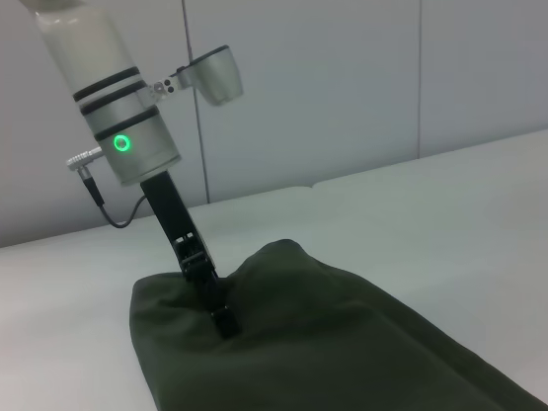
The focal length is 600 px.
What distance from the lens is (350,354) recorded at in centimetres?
47.9

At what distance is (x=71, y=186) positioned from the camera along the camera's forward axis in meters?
0.830

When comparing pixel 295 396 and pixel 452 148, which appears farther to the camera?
pixel 452 148

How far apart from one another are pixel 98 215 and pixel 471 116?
0.654 meters

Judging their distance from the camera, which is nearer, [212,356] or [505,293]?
[212,356]

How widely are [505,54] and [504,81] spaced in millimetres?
46

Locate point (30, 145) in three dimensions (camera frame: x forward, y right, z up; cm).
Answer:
(79.7, -32.2, 7.9)

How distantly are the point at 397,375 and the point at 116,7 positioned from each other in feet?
1.955

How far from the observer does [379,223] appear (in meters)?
0.755

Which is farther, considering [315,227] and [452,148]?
[452,148]

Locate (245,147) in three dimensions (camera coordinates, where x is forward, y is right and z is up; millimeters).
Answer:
(912, -44, 88)

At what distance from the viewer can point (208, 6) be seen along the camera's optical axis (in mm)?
834

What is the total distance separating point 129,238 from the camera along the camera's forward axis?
78.0 centimetres

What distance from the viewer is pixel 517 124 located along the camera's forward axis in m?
1.107

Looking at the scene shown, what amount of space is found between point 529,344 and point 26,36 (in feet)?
2.196

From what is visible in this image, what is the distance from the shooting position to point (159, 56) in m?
0.828

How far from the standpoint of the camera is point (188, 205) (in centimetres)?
90.0

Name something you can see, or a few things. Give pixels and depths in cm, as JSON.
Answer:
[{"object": "shirt", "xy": [344, 372], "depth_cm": 45.8}]
